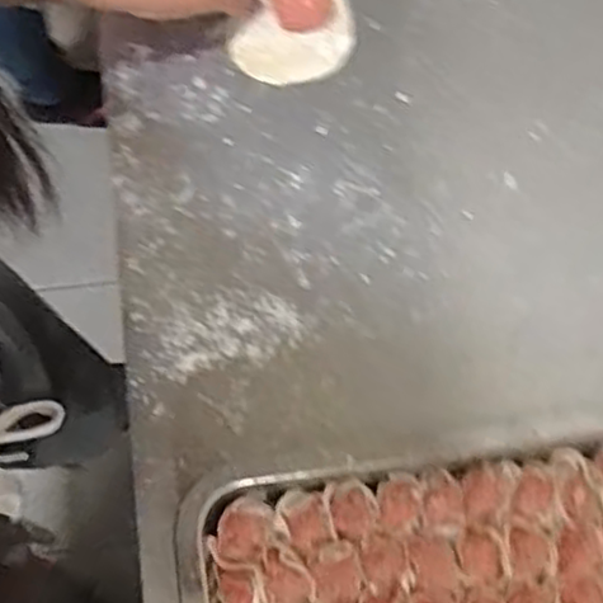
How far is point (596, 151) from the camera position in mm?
577

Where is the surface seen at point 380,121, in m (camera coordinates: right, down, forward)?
(0.052, -0.120, 0.579)

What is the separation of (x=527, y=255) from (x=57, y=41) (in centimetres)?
34.4

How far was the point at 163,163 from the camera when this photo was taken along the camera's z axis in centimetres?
56.7

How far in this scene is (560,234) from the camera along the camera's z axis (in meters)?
0.560

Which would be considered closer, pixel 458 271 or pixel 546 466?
pixel 546 466

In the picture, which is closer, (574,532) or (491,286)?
(574,532)

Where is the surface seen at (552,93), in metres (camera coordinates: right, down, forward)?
(0.169, -0.140, 0.588)

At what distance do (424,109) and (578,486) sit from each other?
26.0cm

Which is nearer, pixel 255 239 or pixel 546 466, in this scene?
pixel 546 466

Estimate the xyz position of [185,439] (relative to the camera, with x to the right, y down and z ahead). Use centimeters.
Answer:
(-6.9, 8.3, 52.1)

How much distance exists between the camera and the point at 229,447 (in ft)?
1.710

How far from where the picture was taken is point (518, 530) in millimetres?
483

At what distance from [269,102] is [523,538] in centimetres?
31.7

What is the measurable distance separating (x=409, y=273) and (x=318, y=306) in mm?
62

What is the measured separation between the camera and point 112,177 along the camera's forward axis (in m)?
0.562

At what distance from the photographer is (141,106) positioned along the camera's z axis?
0.578 meters

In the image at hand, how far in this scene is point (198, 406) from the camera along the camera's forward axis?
526 millimetres

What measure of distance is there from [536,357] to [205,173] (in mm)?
239

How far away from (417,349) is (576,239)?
12.8cm

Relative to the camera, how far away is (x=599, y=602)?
47.4cm
